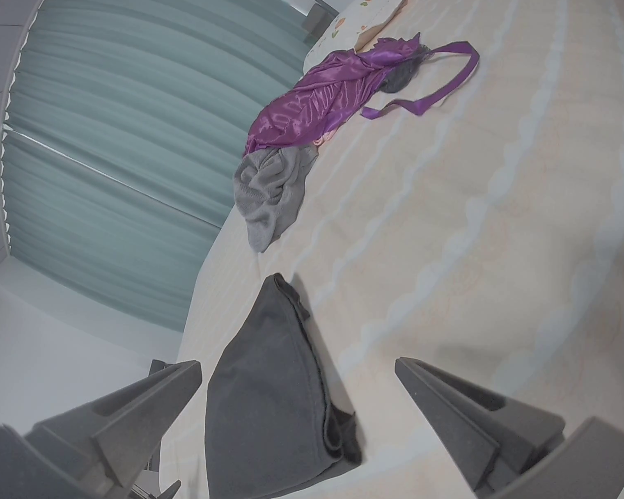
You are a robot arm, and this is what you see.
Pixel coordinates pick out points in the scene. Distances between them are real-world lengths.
The estimated distance from the point at x=420, y=339 to the point at x=195, y=231 is 1859 mm.
The point at x=194, y=110 appears at a camera distance of 1155 mm.
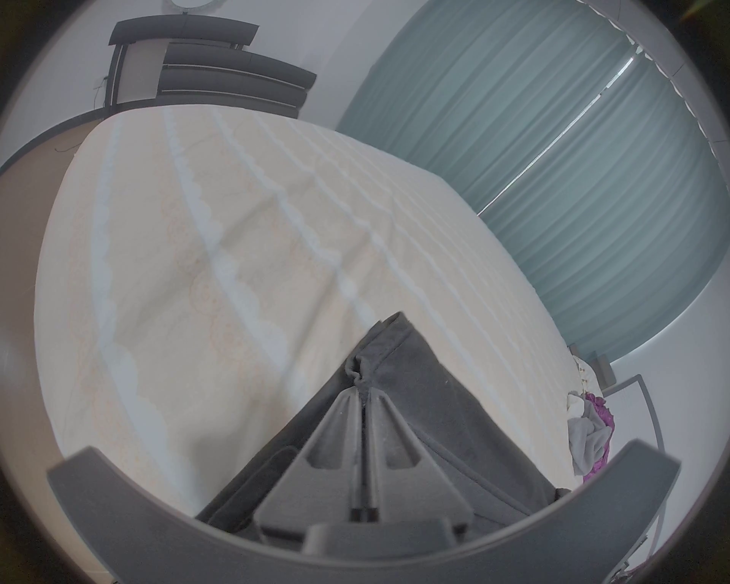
The estimated distance from the point at x=266, y=332 to the point at x=305, y=311 is 29 mm.
The point at x=516, y=219 appears at a camera distance of 1118 mm.
